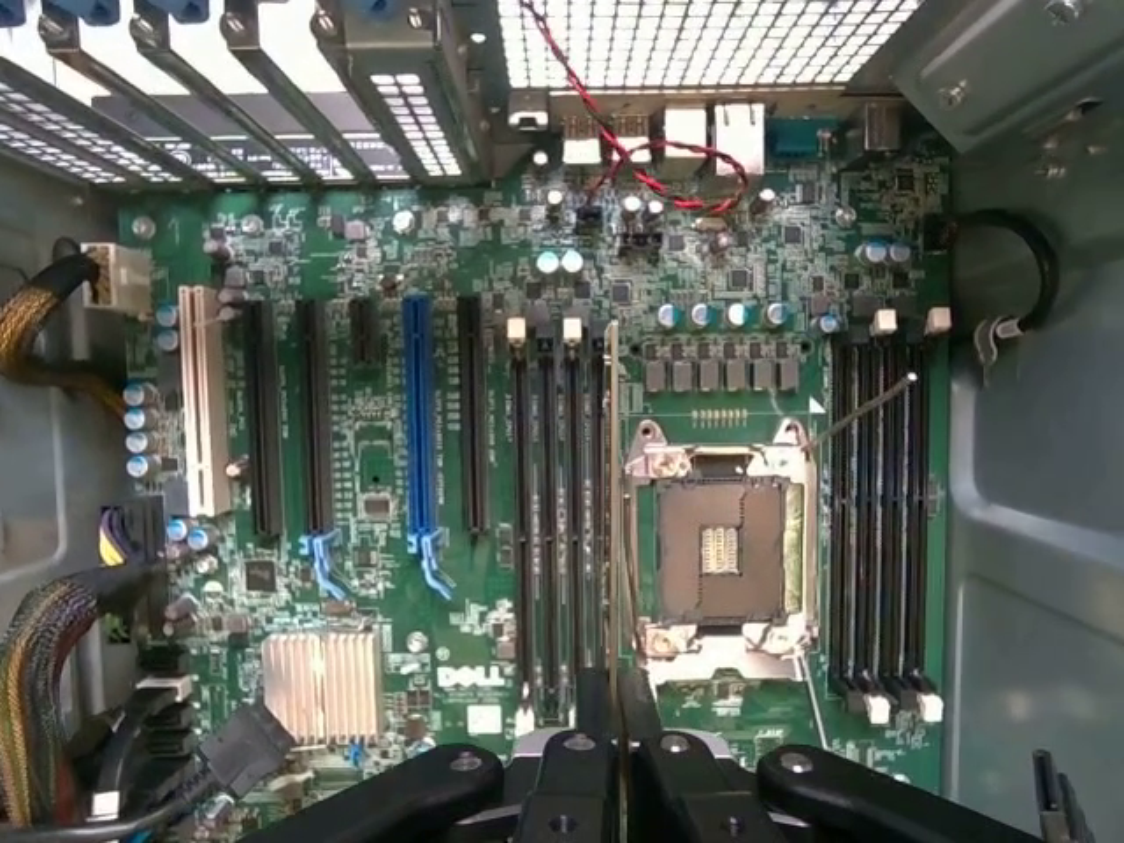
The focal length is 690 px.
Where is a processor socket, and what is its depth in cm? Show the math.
Pixel: (720, 545)
Endpoints: (720, 445), (729, 670)
Size in the image = √((729 - 720)² + (670 - 445)²) = 225 px
True size ≈ 8.8 cm
Distance from the camera = focal length · true size / size in the image = 690 · 8.8 / 225 = 27.0 cm
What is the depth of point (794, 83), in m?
0.232
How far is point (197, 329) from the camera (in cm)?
25.7
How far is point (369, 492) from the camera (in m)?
0.276
